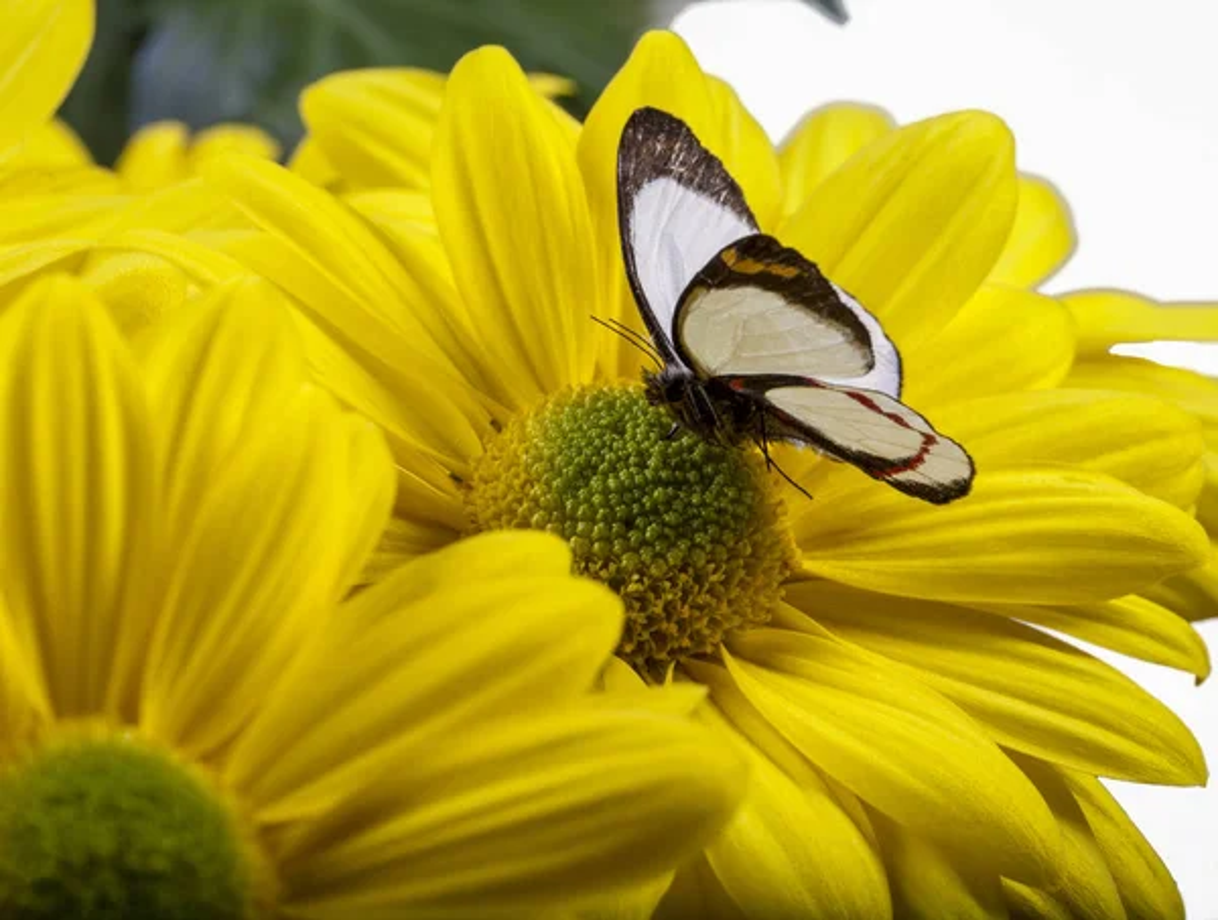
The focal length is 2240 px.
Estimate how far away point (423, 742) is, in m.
0.118
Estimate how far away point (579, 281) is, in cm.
15.8
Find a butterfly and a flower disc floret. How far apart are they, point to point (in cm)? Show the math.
Butterfly: pixel (760, 323), depth ≈ 14.3 cm
Flower disc floret: pixel (642, 516), depth ≈ 14.8 cm
Difference across the image ≈ 1.5 cm
Depth difference = 14.8 − 14.3 = 0.5 cm
Distance = √(difference across the image² + depth difference²) = √(1.5² + 0.5²) = 1.6 cm
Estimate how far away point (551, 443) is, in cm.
15.1
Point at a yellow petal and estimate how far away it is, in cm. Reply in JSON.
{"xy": [1003, 541], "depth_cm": 15.0}
